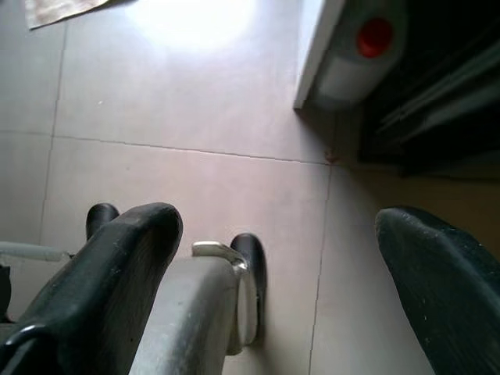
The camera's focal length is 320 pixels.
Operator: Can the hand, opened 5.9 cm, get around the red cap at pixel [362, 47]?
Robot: yep
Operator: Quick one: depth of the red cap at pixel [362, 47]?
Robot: 380 mm
